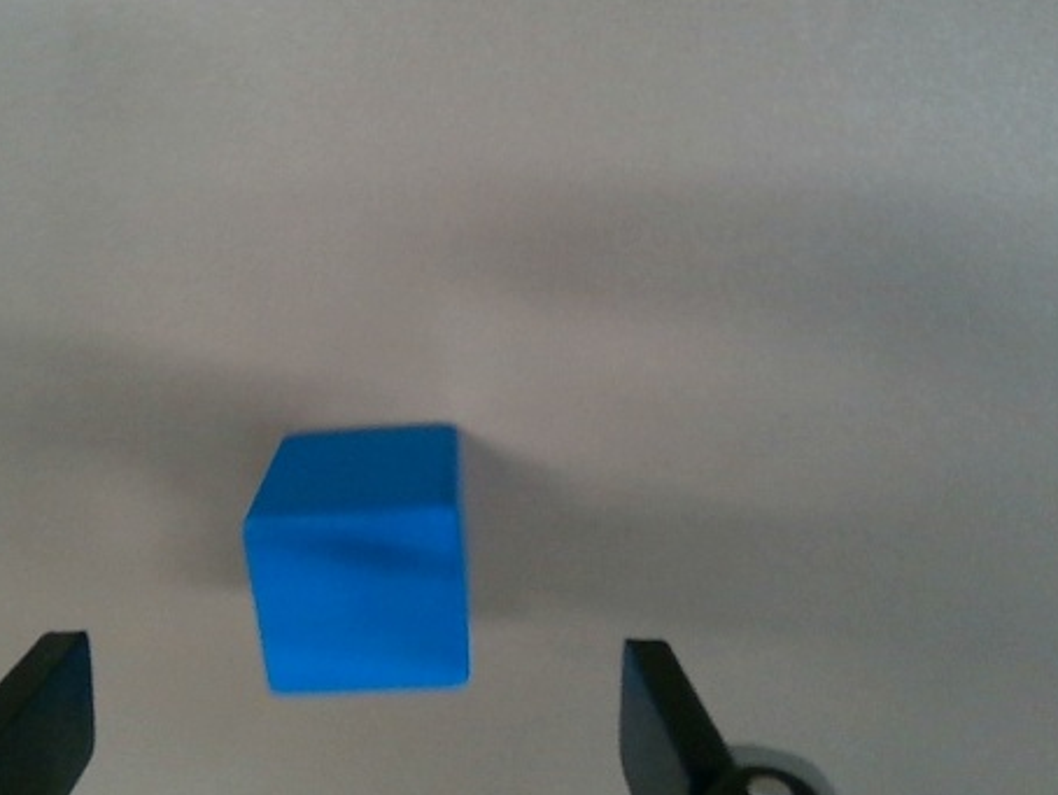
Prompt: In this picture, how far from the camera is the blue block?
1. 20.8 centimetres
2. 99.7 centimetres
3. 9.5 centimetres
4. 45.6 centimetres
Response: 1.

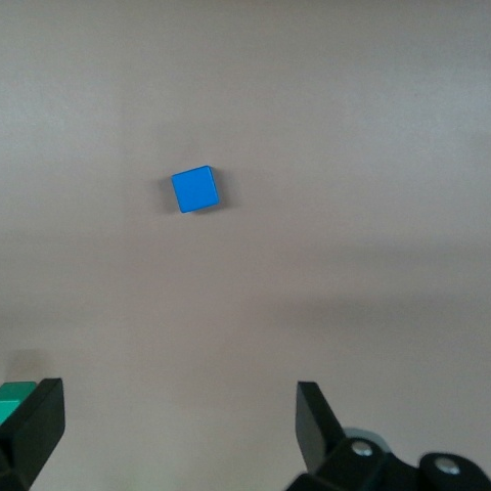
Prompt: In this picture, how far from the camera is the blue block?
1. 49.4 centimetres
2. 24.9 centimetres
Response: 1.

